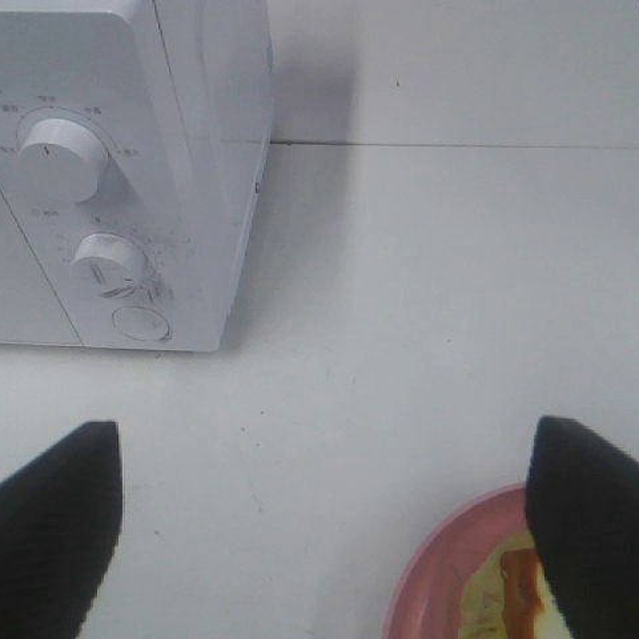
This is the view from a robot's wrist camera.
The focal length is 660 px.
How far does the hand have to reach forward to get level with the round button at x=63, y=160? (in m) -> 0.203
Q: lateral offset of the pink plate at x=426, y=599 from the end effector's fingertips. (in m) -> right: 0.055
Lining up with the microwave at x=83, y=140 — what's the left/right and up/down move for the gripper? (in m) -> left: 0.105 / up: 0.029
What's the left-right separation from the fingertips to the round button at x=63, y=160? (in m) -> left: 0.113
